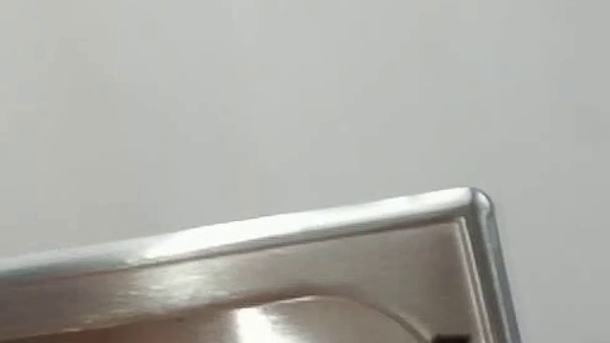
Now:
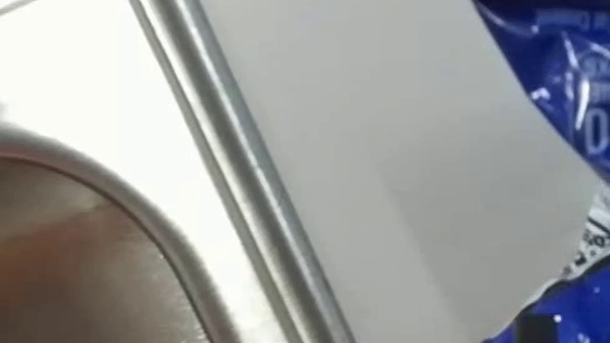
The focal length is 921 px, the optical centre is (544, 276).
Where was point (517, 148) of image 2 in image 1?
out of view
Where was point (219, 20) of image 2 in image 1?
[505, 252]
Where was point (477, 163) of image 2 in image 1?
out of view
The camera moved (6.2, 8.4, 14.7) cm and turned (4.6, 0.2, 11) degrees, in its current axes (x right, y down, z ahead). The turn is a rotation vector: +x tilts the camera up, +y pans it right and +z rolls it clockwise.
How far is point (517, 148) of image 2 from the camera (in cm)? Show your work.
In image 1: out of view, so can't triangulate
Depth ≈ 22.5 cm
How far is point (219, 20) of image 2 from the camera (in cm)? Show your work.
In image 1: (505, 252)
Lens distortion: small
With the camera's turn undone = (505, 252) rotated by (-4.6, -0.2, -11) degrees = (505, 334)
Shift in y = 334 − 20 = 314 px
Pixels from centre = 334 − 276 = 58 px
Depth = (focal length × move down − pixels from centre × move ahead) ÷ shift = (921 × 8.4 − 58 × 14.7) ÷ 314 = (7736.4 − 852.6) ÷ 314 = 6883.8 ÷ 314 = 21.9 cm
